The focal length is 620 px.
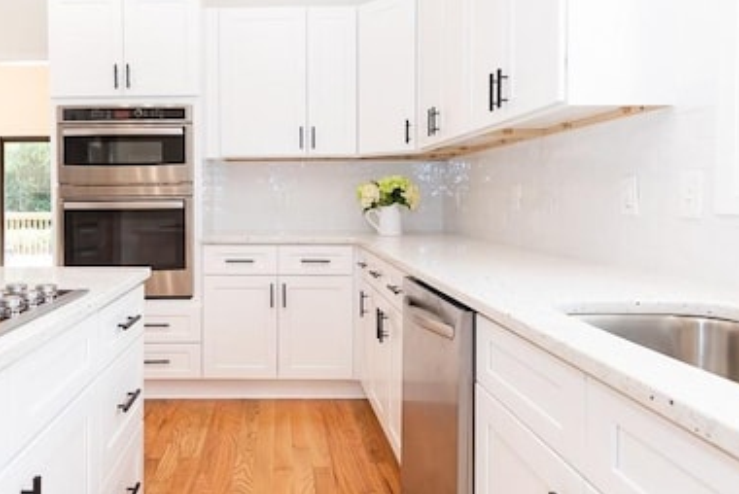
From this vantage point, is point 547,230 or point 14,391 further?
point 547,230

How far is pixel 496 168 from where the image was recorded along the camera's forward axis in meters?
3.21

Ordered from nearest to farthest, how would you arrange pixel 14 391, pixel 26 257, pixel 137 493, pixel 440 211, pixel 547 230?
1. pixel 14 391
2. pixel 137 493
3. pixel 547 230
4. pixel 440 211
5. pixel 26 257

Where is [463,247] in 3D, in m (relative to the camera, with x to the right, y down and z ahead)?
(0.40, 0.00, 2.88)

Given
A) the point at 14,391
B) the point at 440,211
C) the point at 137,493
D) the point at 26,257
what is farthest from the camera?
the point at 26,257

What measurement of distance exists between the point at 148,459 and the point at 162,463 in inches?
3.1

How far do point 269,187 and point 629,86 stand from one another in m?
2.54

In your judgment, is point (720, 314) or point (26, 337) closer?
point (26, 337)

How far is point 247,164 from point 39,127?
4.10m

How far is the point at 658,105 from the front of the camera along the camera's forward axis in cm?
182

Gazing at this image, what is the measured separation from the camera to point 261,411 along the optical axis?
3298mm

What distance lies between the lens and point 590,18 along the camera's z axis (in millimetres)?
1735

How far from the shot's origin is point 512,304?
4.45 ft

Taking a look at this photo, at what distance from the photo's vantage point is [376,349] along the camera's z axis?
2921 millimetres

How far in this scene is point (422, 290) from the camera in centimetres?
190

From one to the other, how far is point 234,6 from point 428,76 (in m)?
1.55

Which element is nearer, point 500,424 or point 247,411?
point 500,424

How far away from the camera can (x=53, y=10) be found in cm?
319

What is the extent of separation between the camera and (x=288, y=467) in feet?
8.60

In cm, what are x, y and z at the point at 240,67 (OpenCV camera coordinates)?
(-76, -105, 349)

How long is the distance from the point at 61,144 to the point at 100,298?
7.24ft

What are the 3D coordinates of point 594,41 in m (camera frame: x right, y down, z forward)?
(0.59, -0.55, 1.74)

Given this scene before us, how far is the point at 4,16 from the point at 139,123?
4.84 feet
